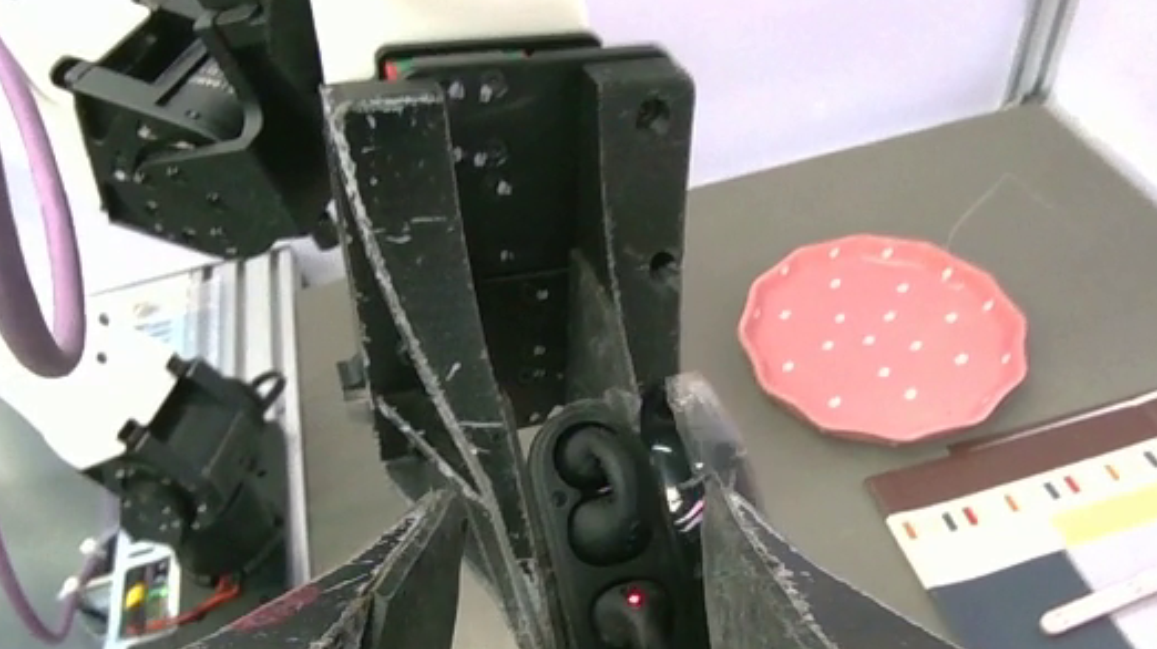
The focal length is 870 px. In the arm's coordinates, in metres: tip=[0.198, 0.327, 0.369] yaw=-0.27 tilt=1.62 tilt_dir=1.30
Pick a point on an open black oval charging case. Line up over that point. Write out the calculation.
Open black oval charging case: at (621, 608)
Going straight down, the gripper lands at: (590, 570)
Error right in the image: about 0.006 m
Error up in the image: about -0.007 m
Image right, in the arm's axes = (cos(yaw), sin(yaw)) = (cos(-0.27), sin(-0.27)) = (0.964, -0.267)
Image up, in the arm's axes = (-sin(yaw), cos(yaw)) = (0.267, 0.964)
Move = error right * image right + error up * image up = 0.006 * (0.964, -0.267) + (-0.007) * (0.267, 0.964) = (0.004, -0.008) m
Goal = tip + move = (0.198, 0.327) + (0.004, -0.008) = (0.202, 0.319) m
Distance to move = sqrt(0.004^2 + (-0.008)^2) = 0.009 m
Lined up to begin with (within 0.02 m)? 0.009 < 0.02, so yes
